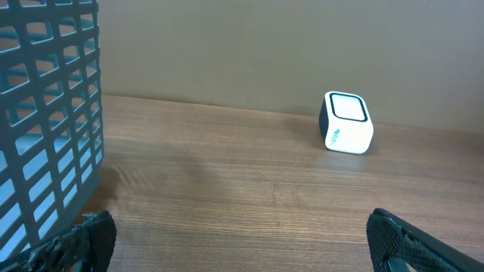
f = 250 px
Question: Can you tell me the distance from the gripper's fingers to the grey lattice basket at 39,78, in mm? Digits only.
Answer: 184

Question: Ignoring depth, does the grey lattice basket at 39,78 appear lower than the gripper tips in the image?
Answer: no

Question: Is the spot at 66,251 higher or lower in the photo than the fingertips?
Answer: lower

